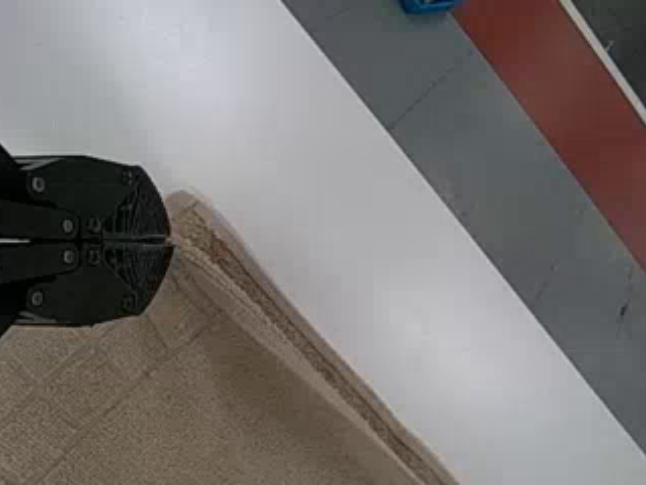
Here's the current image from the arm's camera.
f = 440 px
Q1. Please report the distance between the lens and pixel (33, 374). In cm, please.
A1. 21.2 cm

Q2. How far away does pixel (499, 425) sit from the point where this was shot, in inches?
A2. 13.7 in

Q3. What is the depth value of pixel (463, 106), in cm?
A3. 170.3 cm

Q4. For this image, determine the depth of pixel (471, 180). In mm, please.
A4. 1616 mm

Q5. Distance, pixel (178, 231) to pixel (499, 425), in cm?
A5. 28.6 cm

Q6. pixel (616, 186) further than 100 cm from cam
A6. Yes

